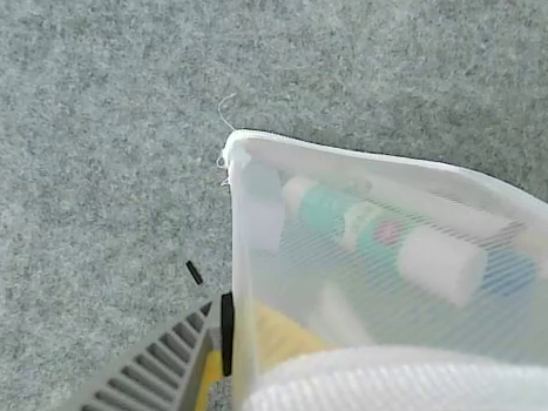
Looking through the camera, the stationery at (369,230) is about 24.0 cm away.
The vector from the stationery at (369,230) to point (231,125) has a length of 8.5 cm.
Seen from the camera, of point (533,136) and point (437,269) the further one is point (533,136).
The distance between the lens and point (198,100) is 26.1 cm.
